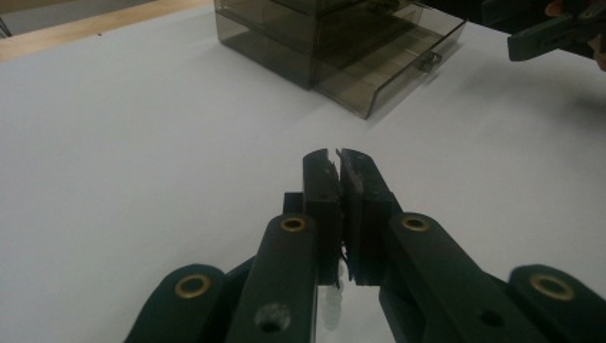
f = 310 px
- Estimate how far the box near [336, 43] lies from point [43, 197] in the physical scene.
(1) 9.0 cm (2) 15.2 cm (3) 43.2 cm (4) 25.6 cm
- 4
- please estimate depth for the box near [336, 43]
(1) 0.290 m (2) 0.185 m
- 1
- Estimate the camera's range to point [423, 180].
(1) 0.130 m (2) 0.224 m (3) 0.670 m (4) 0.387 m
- 2
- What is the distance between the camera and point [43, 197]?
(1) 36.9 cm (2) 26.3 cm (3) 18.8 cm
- 3
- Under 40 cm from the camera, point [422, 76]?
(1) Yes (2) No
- 1
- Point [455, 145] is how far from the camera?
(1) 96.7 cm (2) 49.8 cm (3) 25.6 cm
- 3
